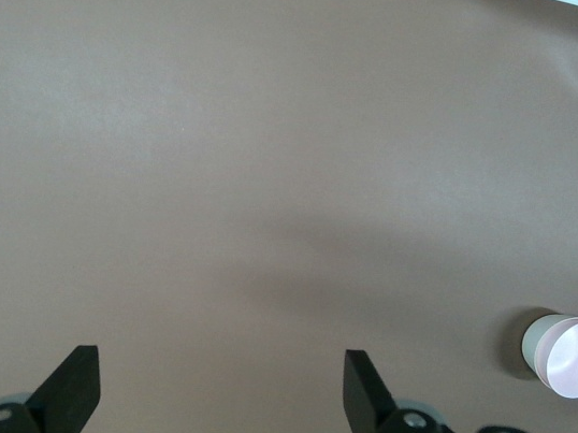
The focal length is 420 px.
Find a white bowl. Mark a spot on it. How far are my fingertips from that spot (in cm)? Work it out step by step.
Where the fingertips would meet: at (222, 373), depth ≈ 16.4 cm
White bowl: at (543, 342), depth ≈ 60.8 cm
Ahead = object depth − fingertip depth = 60.8 − 16.4 = 44.4 cm
Right of the fingertips ≈ 44.5 cm
Down from the fingertips ≈ 12.3 cm
Distance = √(ahead² + right² + down²) = √(44.4² + 44.5² + 12.3²) = 64.1 cm
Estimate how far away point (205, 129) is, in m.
0.599
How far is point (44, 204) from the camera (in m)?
0.601
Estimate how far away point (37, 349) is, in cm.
62.3
